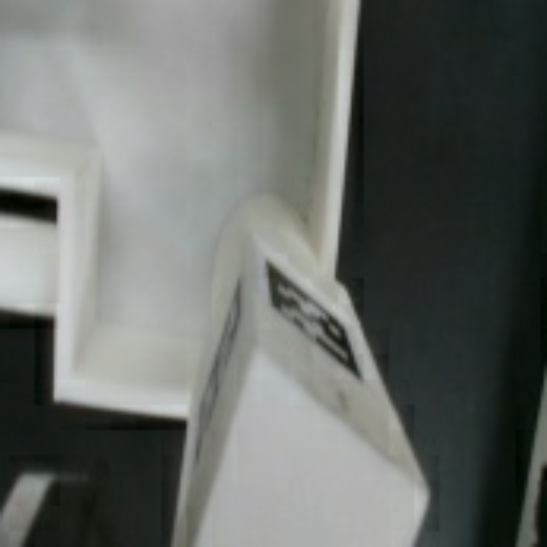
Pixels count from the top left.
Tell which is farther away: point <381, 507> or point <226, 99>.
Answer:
point <226, 99>
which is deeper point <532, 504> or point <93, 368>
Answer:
point <532, 504>
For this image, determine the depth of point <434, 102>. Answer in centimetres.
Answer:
15.8
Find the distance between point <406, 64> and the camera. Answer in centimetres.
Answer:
15.6
